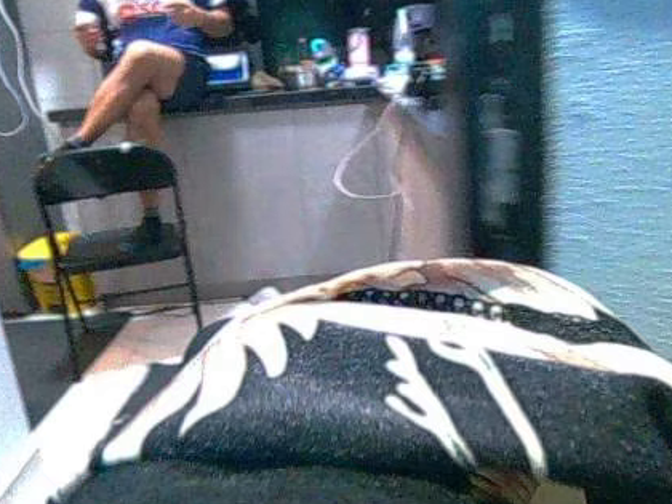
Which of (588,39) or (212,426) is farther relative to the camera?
(588,39)

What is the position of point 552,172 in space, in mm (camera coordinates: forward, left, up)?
(317, -108, 40)

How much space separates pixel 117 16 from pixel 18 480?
1.342 meters

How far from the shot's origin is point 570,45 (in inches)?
11.63

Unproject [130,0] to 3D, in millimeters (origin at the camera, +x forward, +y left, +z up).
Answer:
(2001, 615, 754)

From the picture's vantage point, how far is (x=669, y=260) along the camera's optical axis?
1.057 feet

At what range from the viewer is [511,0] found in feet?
1.008

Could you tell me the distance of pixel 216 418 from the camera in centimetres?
7.0

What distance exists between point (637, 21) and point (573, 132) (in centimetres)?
5.5

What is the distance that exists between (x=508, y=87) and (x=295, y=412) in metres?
0.289

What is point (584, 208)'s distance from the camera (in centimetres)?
31.8

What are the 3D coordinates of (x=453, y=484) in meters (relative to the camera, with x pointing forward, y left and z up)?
(0.063, -0.012, -0.023)

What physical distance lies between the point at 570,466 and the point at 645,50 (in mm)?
281

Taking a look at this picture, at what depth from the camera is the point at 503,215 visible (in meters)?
0.337

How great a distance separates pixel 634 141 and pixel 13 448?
1.444 metres

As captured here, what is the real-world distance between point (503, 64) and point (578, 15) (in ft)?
0.142

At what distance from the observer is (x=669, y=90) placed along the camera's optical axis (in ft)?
0.969

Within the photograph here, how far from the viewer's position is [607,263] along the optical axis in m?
0.325

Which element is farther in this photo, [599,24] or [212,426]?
[599,24]

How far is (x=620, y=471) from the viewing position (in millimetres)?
63

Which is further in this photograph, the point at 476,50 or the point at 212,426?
the point at 476,50
